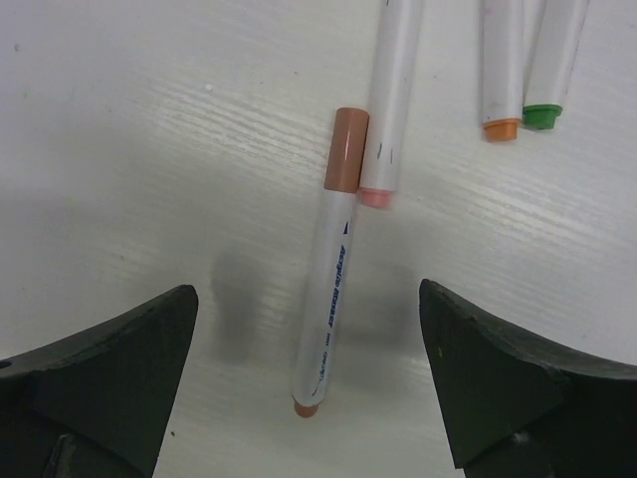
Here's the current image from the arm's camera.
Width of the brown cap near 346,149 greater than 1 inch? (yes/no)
no
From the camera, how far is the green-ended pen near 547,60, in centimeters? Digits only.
13.4
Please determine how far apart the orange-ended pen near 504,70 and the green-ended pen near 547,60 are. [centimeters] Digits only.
1.5
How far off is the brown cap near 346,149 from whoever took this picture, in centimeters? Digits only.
14.4
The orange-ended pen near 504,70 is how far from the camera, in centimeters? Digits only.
13.6
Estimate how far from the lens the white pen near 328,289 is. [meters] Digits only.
0.156
